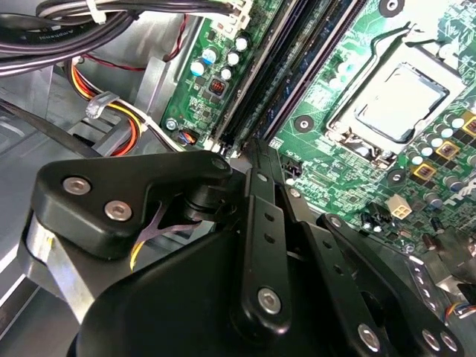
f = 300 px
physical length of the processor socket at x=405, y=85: 72 mm
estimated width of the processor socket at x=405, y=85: 51 mm
